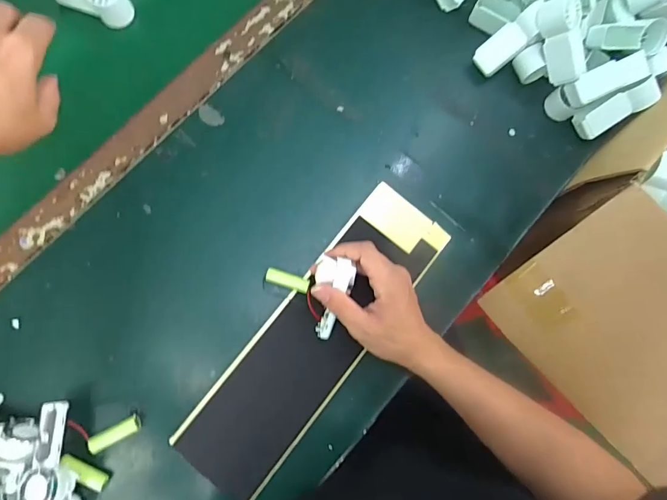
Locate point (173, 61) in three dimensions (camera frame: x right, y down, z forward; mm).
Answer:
(-213, -251, 540)

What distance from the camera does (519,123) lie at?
20.80 inches

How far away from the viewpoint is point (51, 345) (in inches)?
17.53

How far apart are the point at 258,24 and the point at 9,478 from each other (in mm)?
560

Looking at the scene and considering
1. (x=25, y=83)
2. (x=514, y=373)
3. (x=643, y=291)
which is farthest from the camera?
(x=514, y=373)

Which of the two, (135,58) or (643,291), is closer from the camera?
(643,291)

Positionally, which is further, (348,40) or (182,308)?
(348,40)

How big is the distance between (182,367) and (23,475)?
0.166m

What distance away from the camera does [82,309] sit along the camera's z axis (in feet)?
1.480

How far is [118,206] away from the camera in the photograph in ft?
1.528

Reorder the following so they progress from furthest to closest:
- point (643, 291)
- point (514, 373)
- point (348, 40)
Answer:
point (348, 40), point (514, 373), point (643, 291)

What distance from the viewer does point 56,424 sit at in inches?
15.73

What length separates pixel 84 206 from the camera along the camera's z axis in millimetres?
463

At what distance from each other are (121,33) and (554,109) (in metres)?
0.570

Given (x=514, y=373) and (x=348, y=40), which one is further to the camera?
(x=348, y=40)

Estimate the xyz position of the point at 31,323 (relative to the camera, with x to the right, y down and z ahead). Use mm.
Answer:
(-333, 81, 446)

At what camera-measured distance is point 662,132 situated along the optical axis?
1.451 feet

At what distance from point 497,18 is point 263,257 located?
0.409m

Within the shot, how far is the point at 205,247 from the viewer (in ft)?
1.561

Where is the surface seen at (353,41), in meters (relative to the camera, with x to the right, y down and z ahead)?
(0.027, -0.269, 0.521)

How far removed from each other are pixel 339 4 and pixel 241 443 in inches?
21.40

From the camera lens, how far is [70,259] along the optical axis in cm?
45.4

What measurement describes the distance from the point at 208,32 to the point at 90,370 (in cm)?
44.0
